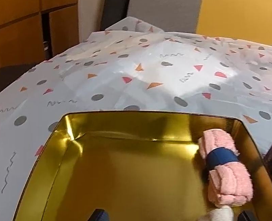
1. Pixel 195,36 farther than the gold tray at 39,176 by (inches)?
26.8in
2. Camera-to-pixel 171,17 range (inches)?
38.7in
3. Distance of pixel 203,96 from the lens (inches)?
18.2in
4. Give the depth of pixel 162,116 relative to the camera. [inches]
12.4in
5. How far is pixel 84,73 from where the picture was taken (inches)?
21.3in
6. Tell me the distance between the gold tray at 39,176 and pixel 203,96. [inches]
14.8in
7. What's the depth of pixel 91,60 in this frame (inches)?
25.1in
